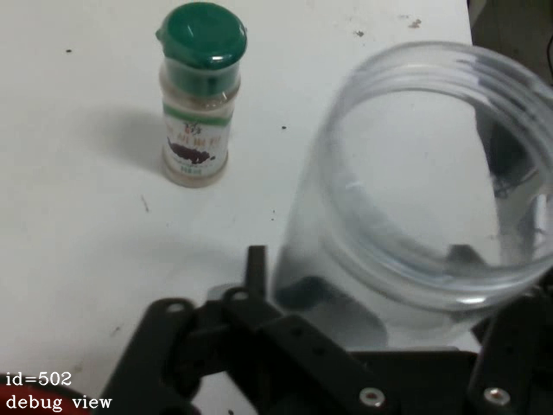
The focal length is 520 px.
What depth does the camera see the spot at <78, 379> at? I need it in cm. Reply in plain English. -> The depth at the spot at <78, 379> is 24.9 centimeters.
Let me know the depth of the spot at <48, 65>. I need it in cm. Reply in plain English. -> Along the camera's viewing axis, the spot at <48, 65> is 33.1 centimeters out.
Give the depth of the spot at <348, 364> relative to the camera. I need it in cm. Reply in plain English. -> From the viewpoint of this photo, the spot at <348, 364> is 10.2 centimeters away.
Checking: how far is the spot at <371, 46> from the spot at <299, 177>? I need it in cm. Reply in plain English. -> distance from the spot at <371, 46> to the spot at <299, 177> is roughly 12.9 centimeters
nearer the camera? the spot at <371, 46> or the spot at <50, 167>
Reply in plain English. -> When the spot at <371, 46> and the spot at <50, 167> are compared by distance to the camera, the closer is the spot at <50, 167>.
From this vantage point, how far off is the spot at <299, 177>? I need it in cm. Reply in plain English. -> Measured from the camera, the spot at <299, 177> is 32.0 centimeters away.
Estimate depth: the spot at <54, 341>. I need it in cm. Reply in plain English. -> The z-distance from the camera to the spot at <54, 341> is 25.5 centimeters.
